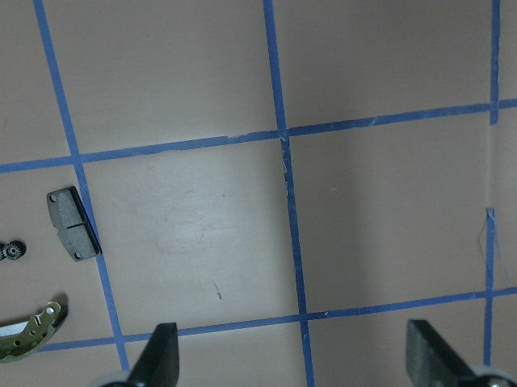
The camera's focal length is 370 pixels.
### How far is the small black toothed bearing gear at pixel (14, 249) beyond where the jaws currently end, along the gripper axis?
0.282 m

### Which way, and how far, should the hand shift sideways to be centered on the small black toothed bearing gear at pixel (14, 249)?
0.309 m left

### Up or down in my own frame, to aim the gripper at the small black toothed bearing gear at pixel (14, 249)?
down

